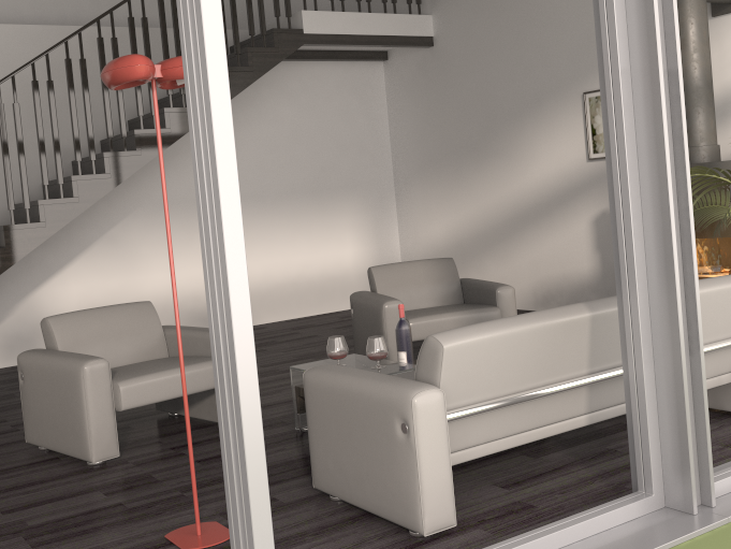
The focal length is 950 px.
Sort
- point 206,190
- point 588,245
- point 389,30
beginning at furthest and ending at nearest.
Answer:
point 389,30 → point 588,245 → point 206,190

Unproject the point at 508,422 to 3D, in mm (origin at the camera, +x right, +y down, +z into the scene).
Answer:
(550, 569, 3661)

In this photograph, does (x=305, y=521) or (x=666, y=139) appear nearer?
(x=666, y=139)

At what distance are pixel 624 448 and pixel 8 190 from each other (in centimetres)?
542

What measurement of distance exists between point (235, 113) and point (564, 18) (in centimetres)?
348

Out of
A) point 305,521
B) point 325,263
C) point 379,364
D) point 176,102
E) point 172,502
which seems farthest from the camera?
point 325,263

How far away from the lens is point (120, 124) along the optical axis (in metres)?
8.08

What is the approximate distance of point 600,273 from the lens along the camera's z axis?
26.4ft

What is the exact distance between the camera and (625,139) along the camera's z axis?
3.24 meters

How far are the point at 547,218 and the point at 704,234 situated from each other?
2438 mm

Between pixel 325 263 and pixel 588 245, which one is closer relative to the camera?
pixel 588 245

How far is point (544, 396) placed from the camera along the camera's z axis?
3.67 m

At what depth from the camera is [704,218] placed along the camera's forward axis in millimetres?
6170

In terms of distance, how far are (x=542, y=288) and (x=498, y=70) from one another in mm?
2099

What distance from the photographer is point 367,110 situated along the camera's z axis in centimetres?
1045

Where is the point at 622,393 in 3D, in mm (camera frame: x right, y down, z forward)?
(1085, 504, 3984)

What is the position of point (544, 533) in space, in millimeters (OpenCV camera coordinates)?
(586, 843, 3114)

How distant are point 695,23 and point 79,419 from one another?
452cm

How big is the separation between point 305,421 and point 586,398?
1829 millimetres

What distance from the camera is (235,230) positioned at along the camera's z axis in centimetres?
243

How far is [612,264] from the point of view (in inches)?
312

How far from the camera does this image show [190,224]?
9.45 meters

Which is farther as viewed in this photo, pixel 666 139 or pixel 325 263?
pixel 325 263
